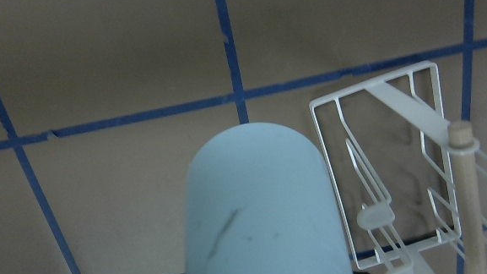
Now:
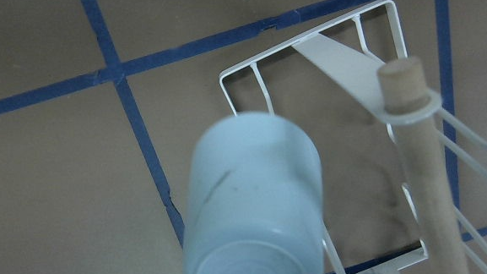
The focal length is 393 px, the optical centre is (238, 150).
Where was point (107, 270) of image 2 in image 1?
hidden
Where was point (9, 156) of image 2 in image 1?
[154, 150]
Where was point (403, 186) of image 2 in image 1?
[429, 190]
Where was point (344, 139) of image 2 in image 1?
[390, 153]
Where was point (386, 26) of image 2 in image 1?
[428, 79]
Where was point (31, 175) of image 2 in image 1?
[166, 164]
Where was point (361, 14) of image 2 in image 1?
[414, 72]
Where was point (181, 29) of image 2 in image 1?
[288, 71]
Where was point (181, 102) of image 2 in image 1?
[280, 120]
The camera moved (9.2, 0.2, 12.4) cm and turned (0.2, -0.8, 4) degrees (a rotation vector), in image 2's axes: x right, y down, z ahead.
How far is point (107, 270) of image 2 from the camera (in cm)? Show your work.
Match in image 1: hidden, so can't triangulate
Estimated depth ≈ 35.1 cm
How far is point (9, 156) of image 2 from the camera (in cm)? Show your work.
Match in image 1: (154, 150)
Lens distortion: small
With the camera's turn undone = (154, 150) rotated by (-0.2, 0.8, -4) degrees = (160, 157)
Disparity in x = 160 - 9 = 151 px
Pixels from centre = 160 - 238 = -78 px
Depth = (focal length · move right - pixels from centre · move ahead) / disparity = (393 · 9.2 - (-78) · 12.4) / 151 = (3615.6 - (-967.2)) / 151 = 4582.8 / 151 = 30.3 cm
